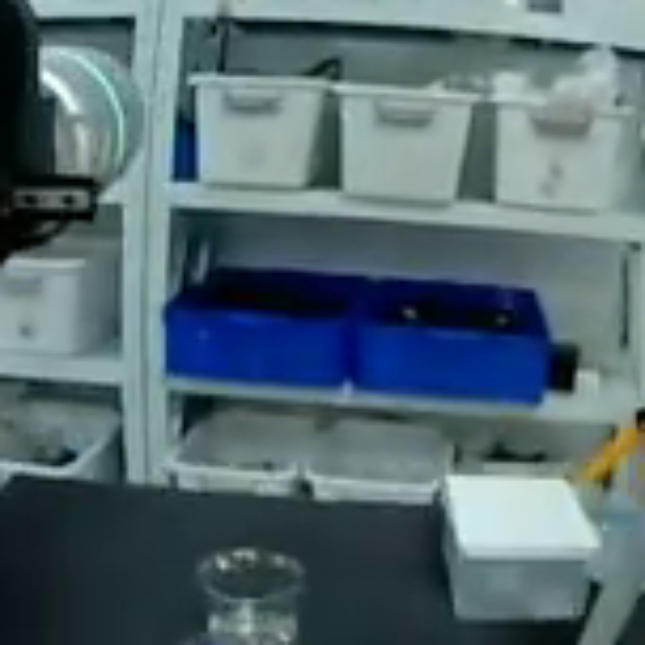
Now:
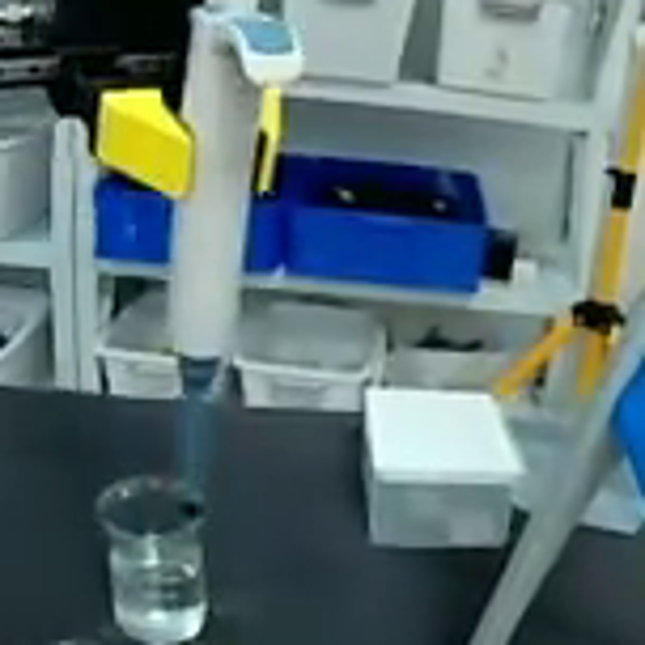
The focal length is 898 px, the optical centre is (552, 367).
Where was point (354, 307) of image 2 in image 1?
[422, 422]
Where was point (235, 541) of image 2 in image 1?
[325, 617]
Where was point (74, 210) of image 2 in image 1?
[144, 327]
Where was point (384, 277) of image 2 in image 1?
[450, 391]
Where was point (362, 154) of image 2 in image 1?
[425, 274]
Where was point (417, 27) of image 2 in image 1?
[473, 147]
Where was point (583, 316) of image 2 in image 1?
out of view
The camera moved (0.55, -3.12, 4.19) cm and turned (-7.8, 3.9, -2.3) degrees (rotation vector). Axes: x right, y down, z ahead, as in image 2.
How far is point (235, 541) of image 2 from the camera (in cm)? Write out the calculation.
Same point in image 1: (325, 617)
Lens distortion: too large to triangulate
Depth ≈ 59.3 cm
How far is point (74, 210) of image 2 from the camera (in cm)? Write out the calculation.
Same point in image 1: (144, 327)
Lens distortion: too large to triangulate
Depth ≈ 171.6 cm
